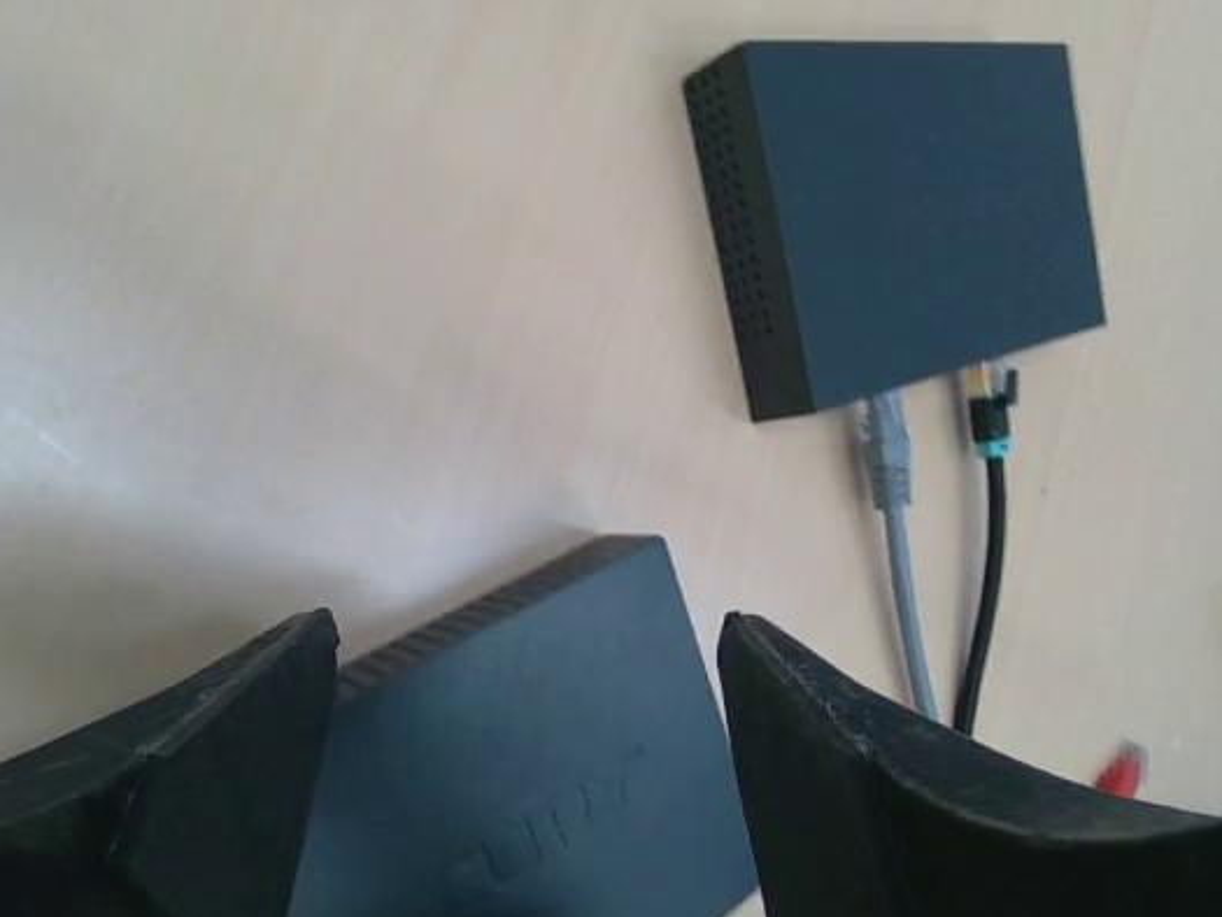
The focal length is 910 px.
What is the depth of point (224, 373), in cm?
19.0
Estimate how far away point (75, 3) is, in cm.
17.6
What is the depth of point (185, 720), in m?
0.10
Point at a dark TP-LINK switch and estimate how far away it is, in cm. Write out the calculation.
Position in the image: (894, 182)
Edge pixels: (869, 42), (935, 372)
Span in pixels = √((935 − 869)² + (372 − 42)²) = 337 px
True span ≈ 9.7 cm
Depth = focal length × true span ÷ span in pixels = 910 × 9.7 ÷ 337 = 26.2 cm
